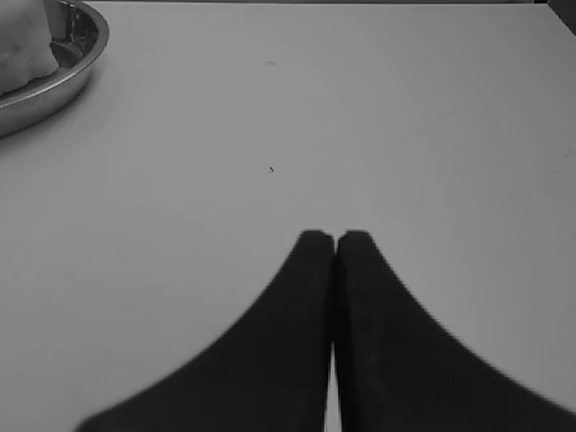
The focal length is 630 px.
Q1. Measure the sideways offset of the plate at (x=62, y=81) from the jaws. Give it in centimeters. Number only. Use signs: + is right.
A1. -18.5

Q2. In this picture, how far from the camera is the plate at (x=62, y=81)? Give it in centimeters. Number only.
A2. 44.9

